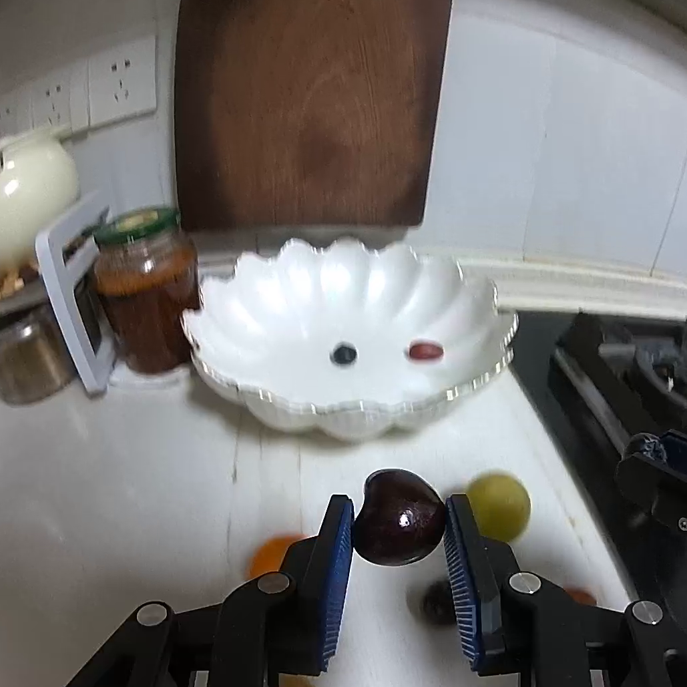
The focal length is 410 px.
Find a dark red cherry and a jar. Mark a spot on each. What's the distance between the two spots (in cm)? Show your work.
Dark red cherry: pixel (400, 527), depth ≈ 11.3 cm
Jar: pixel (149, 296), depth ≈ 29.0 cm
Difference across the image ≈ 24.2 cm
Depth difference = 29.0 - 11.3 = 17.7 cm
Straight-line distance = sqrt(difference across the image^2 + depth difference^2) = sqrt(24.2^2 + 17.7^2) = 30.0 cm
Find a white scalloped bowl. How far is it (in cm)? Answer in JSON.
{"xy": [270, 296], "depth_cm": 40.0}
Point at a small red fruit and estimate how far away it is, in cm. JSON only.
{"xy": [426, 350], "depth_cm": 37.4}
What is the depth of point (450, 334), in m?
0.401
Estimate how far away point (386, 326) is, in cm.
42.1
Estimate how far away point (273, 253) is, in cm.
44.7
